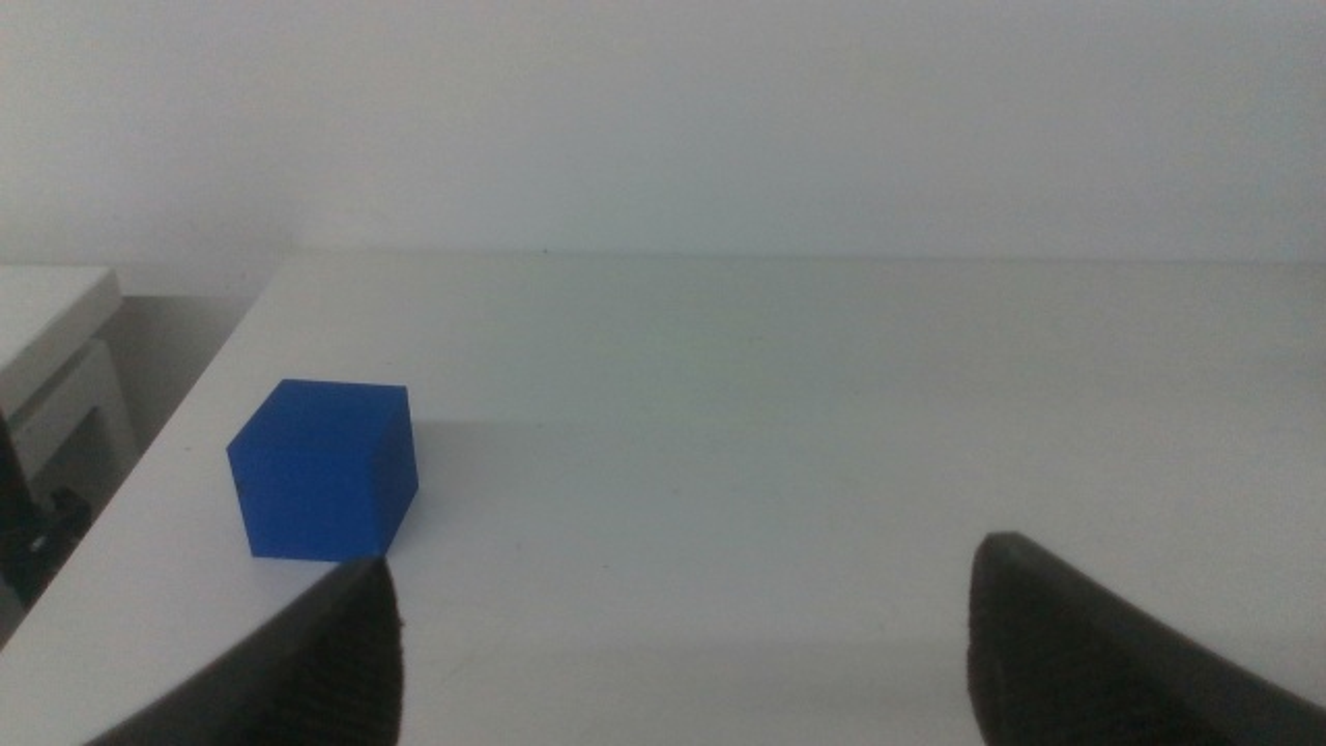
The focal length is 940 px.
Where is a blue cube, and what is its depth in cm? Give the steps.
Position in the image: (320, 452)
Edge pixels: (229, 466), (416, 475)
Span in pixels = √((416 − 229)² + (475 − 466)²) = 187 px
Physical span ≈ 7.2 cm
Distance = focal length × physical span / span in pixels = 940 × 7.2 / 187 = 36.2 cm
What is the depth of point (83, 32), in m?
0.56
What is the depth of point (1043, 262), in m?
0.64
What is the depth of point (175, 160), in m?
0.60
